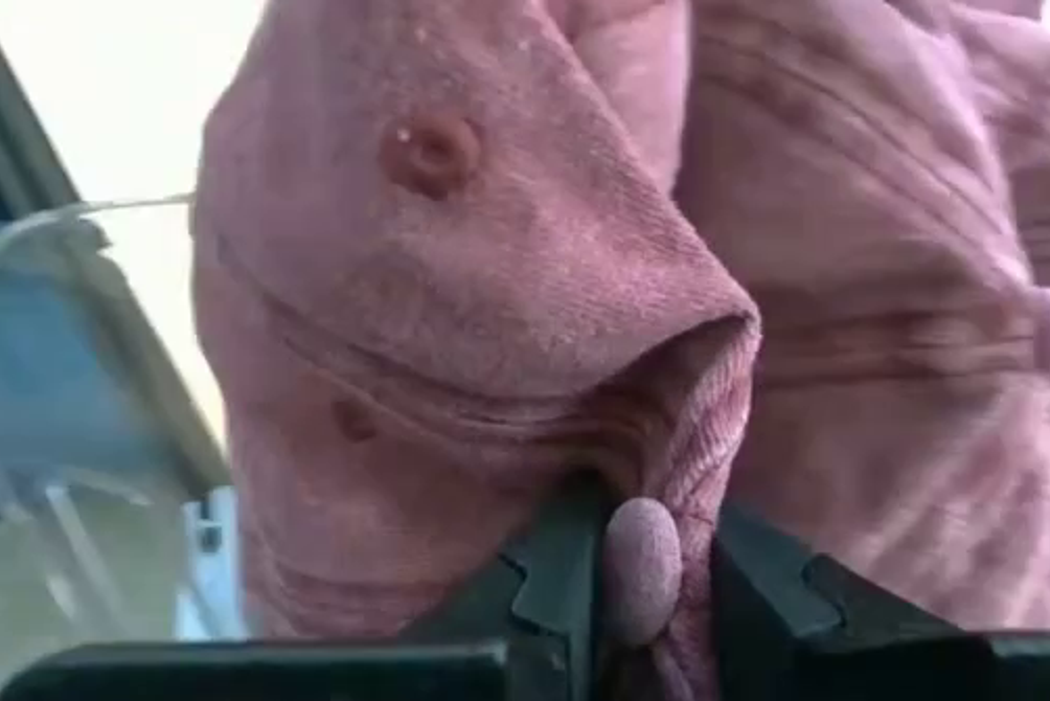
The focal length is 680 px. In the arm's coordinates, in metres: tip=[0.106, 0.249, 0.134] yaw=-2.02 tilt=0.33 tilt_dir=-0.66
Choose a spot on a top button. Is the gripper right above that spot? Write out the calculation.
Top button: at (431, 145)
Where the gripper would land: (576, 410)
Error right in the image: about -0.031 m
Error up in the image: about 0.049 m
Image right, in the arm's axes = (cos(yaw), sin(yaw)) = (cos(-2.02), sin(-2.02)) = (-0.434, -0.901)
Image up, in the arm's axes = (-sin(yaw), cos(yaw)) = (0.901, -0.434)
Move = error right * image right + error up * image up = -0.031 * (-0.434, -0.901) + 0.049 * (0.901, -0.434) = (0.058, 0.007) m
Target = tip + move = (0.106, 0.249) + (0.058, 0.007) = (0.164, 0.256) m
Length of the move = sqrt(0.058^2 + 0.007^2) = 0.058 m
Lined up (within 0.02 m)? 0.058 >= 0.02, so no
